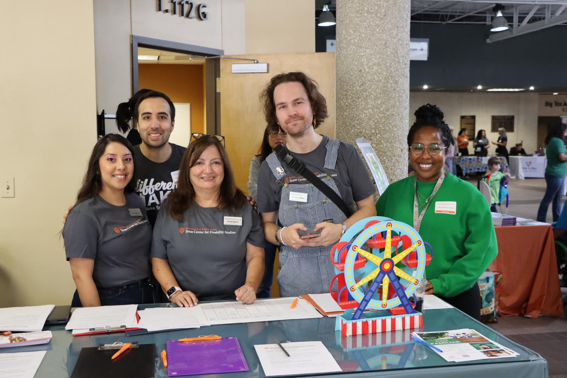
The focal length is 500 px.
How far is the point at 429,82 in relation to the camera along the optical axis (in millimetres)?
16953

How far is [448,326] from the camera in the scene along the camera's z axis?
1.82m

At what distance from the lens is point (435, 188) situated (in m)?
2.21

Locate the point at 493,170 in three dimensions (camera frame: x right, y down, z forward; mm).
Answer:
(3370, -290, 7984)

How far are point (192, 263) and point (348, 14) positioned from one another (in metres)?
2.46

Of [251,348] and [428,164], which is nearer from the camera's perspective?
[251,348]

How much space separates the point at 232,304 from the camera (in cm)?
208

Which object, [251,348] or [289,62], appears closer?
[251,348]

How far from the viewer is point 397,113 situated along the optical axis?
12.4 feet

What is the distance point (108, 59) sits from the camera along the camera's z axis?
169 inches

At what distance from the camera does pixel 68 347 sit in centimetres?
162

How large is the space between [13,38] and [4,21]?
0.11 metres

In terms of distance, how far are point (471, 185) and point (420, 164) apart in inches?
9.6

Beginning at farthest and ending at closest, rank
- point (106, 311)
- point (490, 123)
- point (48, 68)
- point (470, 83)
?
point (490, 123)
point (470, 83)
point (48, 68)
point (106, 311)

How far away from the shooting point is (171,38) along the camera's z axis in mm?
4895

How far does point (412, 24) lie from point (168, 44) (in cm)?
1329

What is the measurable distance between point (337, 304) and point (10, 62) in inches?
102

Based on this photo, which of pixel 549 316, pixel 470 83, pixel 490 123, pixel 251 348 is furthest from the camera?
pixel 490 123

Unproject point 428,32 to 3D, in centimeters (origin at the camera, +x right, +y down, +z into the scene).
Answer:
(484, -523, 1662)

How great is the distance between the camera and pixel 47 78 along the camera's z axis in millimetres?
3229

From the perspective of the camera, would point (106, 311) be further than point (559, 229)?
No

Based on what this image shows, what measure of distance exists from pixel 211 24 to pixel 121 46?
3.91ft

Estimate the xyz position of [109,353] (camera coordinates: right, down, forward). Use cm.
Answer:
(-54, 51, 154)
